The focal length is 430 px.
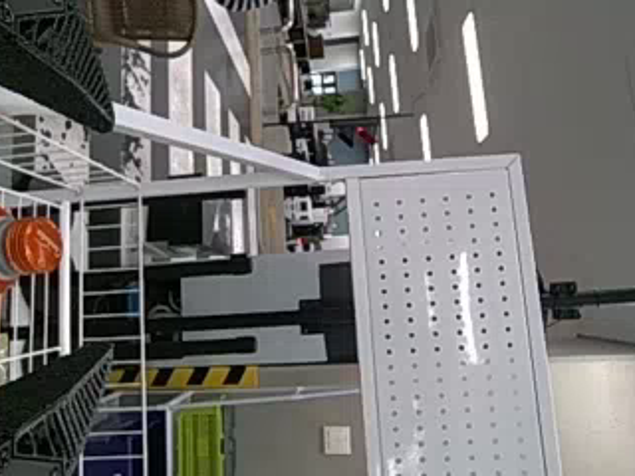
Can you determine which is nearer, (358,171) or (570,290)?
(358,171)

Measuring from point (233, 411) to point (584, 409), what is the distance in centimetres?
160.0

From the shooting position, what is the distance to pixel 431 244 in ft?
1.56

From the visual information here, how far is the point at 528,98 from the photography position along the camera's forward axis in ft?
10.28

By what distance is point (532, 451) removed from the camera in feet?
1.49

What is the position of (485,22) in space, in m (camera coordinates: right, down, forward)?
(1.460, -1.889, 3.856)

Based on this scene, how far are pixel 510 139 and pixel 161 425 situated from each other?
3105 mm

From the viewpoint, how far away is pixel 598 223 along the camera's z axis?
2.45m

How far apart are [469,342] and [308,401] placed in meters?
1.72

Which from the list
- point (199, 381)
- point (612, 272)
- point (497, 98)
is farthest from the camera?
point (497, 98)

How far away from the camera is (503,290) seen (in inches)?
18.45

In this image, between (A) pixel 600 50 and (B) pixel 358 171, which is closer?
(B) pixel 358 171

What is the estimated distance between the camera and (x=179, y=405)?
5.737ft

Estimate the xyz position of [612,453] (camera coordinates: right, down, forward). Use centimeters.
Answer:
(130.1, 95.6, 200.2)

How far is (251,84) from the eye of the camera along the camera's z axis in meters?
6.40

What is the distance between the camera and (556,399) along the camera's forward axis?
2040mm

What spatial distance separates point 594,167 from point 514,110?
3.432 feet

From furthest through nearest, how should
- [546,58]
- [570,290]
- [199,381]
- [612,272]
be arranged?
[546,58] → [612,272] → [199,381] → [570,290]

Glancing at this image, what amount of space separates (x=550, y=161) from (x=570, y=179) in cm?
24.2

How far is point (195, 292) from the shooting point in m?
2.12

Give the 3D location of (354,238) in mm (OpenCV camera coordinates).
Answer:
(39, 1, 479)

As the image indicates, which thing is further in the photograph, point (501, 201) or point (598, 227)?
point (598, 227)

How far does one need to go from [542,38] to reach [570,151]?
884mm
